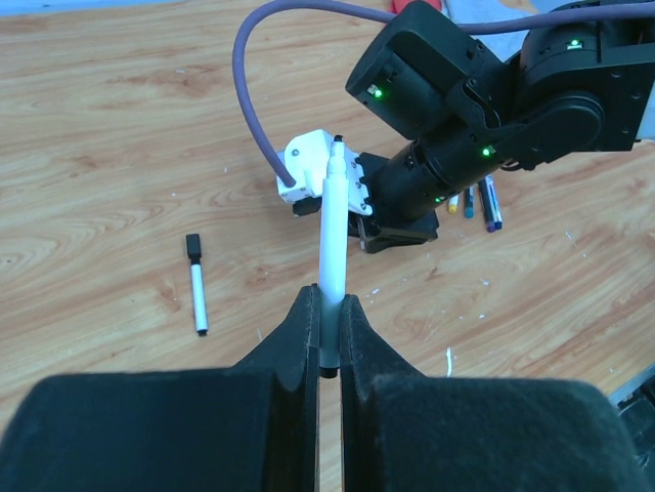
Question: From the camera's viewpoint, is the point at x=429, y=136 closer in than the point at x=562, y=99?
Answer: no

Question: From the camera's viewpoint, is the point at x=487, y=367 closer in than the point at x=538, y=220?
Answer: yes

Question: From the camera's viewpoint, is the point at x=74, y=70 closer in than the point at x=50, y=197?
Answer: no

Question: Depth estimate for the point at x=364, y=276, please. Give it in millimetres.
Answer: 440

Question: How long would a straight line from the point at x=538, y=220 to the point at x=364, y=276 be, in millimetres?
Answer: 263

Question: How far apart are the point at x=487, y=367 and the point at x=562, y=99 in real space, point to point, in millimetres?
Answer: 297

